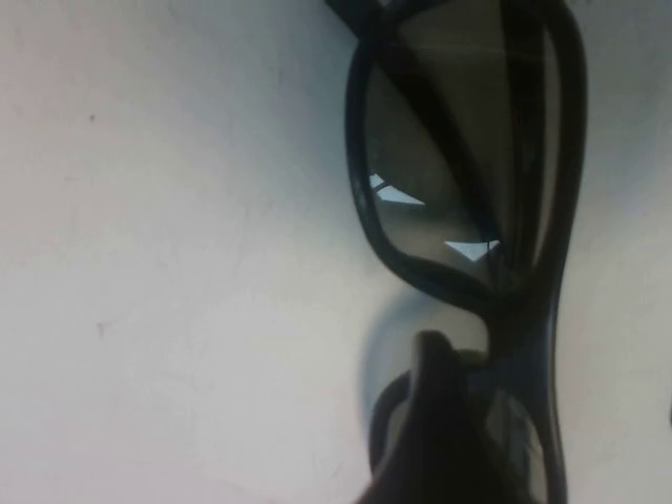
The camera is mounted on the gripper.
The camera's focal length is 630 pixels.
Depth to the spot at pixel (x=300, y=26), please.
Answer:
14.2 centimeters.
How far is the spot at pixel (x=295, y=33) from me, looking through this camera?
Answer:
14.2 centimeters.
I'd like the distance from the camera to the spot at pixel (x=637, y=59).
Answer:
15.5 centimeters.
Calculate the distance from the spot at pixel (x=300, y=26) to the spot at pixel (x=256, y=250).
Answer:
5.2 centimeters.
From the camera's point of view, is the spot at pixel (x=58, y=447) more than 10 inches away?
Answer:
No.
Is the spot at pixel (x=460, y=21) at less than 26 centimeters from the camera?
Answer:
Yes.
